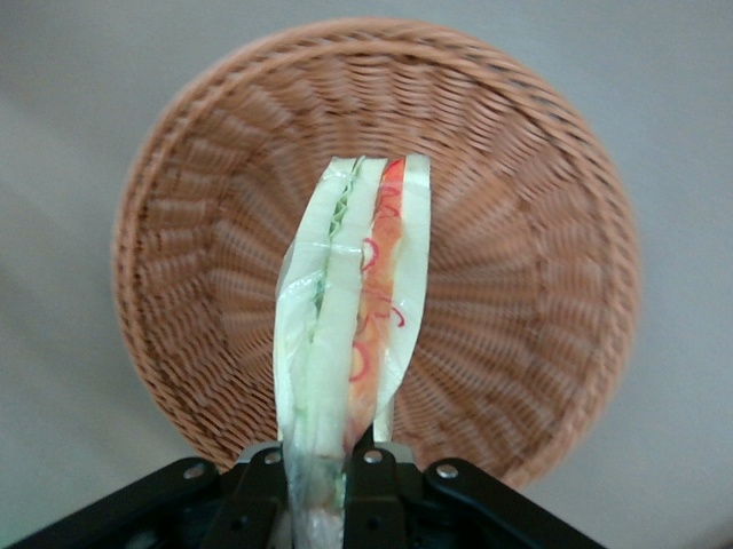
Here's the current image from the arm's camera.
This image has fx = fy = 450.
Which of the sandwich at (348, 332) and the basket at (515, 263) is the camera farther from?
basket

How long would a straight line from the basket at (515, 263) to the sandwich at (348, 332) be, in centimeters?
16.7

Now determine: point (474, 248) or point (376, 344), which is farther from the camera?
point (474, 248)

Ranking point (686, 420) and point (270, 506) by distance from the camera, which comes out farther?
point (686, 420)

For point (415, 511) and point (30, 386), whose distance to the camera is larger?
point (30, 386)

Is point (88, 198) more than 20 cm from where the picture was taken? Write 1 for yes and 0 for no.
1

